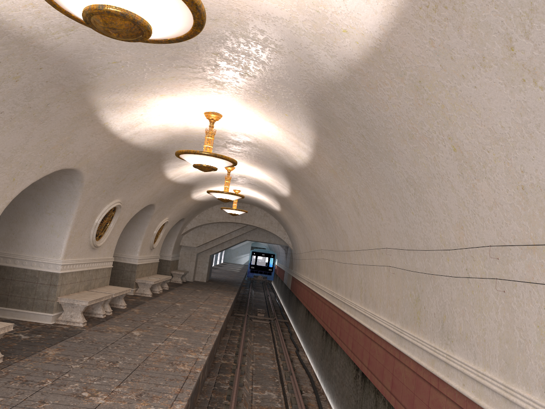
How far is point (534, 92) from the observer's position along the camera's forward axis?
7.93 ft

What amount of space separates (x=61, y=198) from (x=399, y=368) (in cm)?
677

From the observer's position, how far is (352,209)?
7.42m

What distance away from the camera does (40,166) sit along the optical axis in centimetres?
688

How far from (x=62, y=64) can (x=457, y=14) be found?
4.19 m

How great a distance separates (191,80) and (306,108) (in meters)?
1.60

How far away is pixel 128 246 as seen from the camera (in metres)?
15.2

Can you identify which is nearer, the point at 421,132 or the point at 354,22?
the point at 354,22

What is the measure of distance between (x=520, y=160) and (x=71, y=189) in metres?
7.92

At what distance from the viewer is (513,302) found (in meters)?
3.24

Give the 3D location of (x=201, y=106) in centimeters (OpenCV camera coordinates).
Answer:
(-110, -152, 733)

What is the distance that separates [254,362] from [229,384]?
2929 mm

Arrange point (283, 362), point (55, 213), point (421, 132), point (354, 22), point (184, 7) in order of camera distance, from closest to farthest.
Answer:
point (184, 7), point (354, 22), point (421, 132), point (55, 213), point (283, 362)

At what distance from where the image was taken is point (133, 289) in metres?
15.0

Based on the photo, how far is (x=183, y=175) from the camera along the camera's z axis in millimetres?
12889

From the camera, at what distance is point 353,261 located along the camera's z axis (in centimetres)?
847

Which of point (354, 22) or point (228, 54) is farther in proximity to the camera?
point (228, 54)

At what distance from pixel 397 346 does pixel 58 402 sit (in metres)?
3.89

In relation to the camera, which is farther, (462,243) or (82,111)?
(82,111)

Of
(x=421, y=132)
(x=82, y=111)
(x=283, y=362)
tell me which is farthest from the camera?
(x=283, y=362)

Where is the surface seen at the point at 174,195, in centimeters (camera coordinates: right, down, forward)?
(-310, -28, 1491)

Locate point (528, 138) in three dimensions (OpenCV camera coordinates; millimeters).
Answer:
(1429, -367, 2636)

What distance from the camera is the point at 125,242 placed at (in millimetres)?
15162
